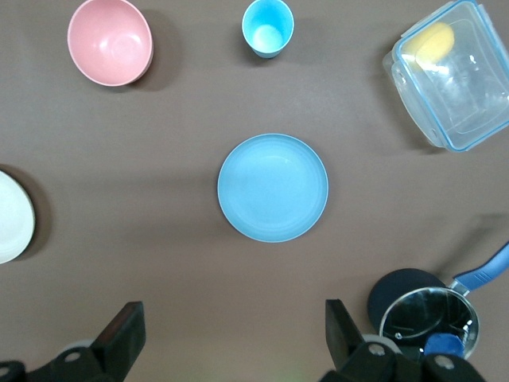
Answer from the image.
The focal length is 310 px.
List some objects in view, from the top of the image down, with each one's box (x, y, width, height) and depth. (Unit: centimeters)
1. pink bowl: [68, 0, 85, 86]; 52.3 cm
2. blue cup: [242, 0, 52, 58]; 51.3 cm
3. clear plastic container: [383, 0, 126, 152]; 46.6 cm
4. yellow object: [402, 22, 52, 47]; 45.6 cm
5. blue plate: [218, 134, 110, 109]; 56.8 cm
6. white plate: [0, 171, 35, 92]; 57.3 cm
7. saucepan with blue handle: [367, 243, 142, 118]; 53.1 cm

